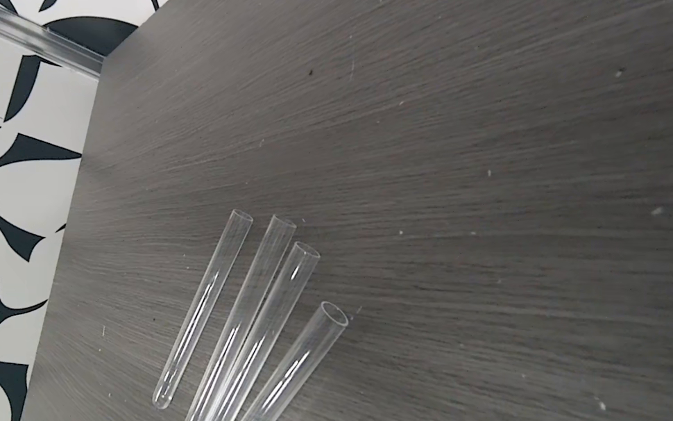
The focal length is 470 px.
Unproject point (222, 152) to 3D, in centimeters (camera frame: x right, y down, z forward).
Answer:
(-9.3, -4.3, 36.1)

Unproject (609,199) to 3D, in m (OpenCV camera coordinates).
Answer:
(0.086, -0.004, 0.181)

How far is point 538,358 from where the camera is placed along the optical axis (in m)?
0.182

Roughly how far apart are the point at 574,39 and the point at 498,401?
12.8cm

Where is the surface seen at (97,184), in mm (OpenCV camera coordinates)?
(-323, -32, 574)

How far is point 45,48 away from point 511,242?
711 mm

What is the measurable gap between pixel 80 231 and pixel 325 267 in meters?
0.473

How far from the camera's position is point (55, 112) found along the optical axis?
65.3cm

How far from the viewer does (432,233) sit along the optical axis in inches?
8.66

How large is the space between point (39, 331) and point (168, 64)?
44.4 centimetres

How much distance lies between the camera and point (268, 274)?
0.281m

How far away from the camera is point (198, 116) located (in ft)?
1.326

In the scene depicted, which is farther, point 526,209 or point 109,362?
point 109,362

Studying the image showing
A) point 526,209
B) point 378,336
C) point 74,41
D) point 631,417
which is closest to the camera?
point 631,417

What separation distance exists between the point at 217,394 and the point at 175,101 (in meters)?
0.285

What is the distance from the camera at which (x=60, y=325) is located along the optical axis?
21.41 inches

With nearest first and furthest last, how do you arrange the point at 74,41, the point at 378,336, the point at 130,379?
the point at 378,336 < the point at 130,379 < the point at 74,41

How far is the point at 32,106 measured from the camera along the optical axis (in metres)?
0.629

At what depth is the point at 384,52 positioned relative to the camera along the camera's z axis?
0.267 meters

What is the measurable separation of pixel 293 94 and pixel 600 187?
18.7cm

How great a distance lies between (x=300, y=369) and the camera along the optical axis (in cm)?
24.9

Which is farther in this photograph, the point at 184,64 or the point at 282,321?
the point at 184,64

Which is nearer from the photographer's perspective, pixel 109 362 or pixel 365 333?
pixel 365 333
